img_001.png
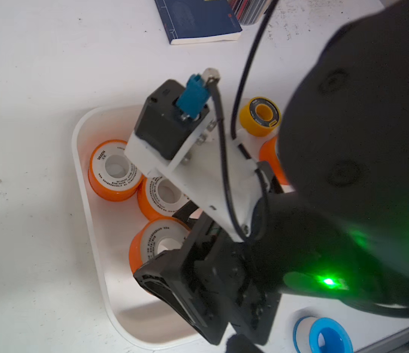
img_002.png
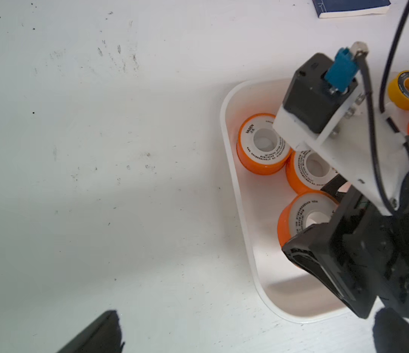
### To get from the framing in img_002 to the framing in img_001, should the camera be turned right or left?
right

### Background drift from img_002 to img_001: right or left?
left

